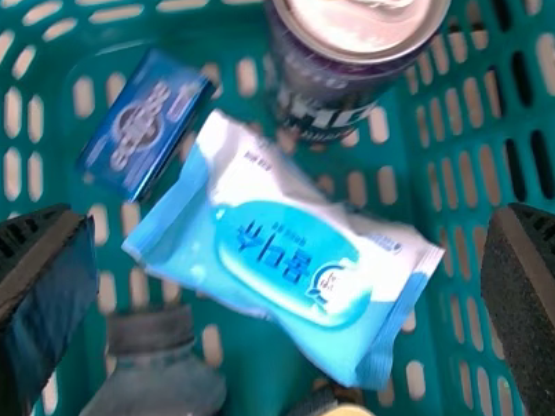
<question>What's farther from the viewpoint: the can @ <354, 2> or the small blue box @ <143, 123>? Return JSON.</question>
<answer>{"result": "small blue box"}</answer>
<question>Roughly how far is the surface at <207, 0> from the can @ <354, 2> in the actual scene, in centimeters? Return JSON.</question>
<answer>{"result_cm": 14.1}</answer>
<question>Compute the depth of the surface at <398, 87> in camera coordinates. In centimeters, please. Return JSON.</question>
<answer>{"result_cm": 29.9}</answer>
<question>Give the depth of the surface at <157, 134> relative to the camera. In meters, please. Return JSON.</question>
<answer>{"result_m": 0.280}</answer>
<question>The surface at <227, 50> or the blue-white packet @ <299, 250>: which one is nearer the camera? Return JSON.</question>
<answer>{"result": "blue-white packet @ <299, 250>"}</answer>
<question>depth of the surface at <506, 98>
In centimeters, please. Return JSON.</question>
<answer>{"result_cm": 19.8}</answer>
